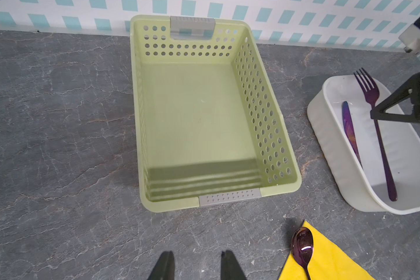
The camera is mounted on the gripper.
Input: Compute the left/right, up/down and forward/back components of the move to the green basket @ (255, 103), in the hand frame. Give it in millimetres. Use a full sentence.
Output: For the tool tip to get to the green basket @ (255, 103), move it 108 mm right, 3 mm up and 283 mm forward.
